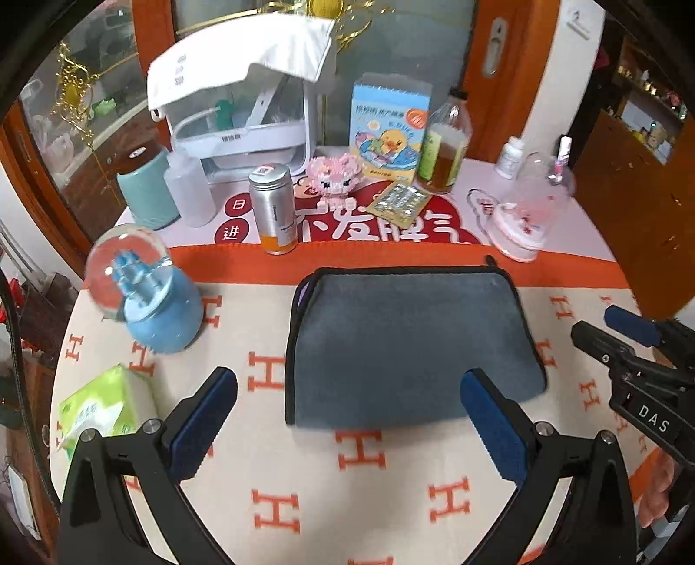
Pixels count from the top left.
[request] For this image, determine the depth of the spot at (236,450).
(A) 21.9 cm
(B) 10.9 cm
(C) 43.9 cm
[reply] A
[request] I need the actual distance from the spot at (236,450) to the spot at (493,242), not the on-screen one.
(A) 137.4 cm
(B) 238.8 cm
(C) 79.0 cm
(D) 45.5 cm
[reply] D
[request] Give me the direct distance from the spot at (216,334) to the spot at (307,344).
(A) 15.8 cm
(B) 11.3 cm
[reply] B
[request] which is deeper the spot at (189,328) or the spot at (431,231)
(A) the spot at (431,231)
(B) the spot at (189,328)
[reply] A
[request] What depth would a depth sensor at the camera report for the spot at (493,242)?
(A) 66.8 cm
(B) 116.9 cm
(C) 38.1 cm
[reply] C
[request] Order the spot at (216,334) and the spot at (275,242) by distance to the camera: which is closest?
(A) the spot at (275,242)
(B) the spot at (216,334)
[reply] B
[request] What's the camera depth reading for the spot at (307,344)?
(A) 17.3 cm
(B) 27.1 cm
[reply] B
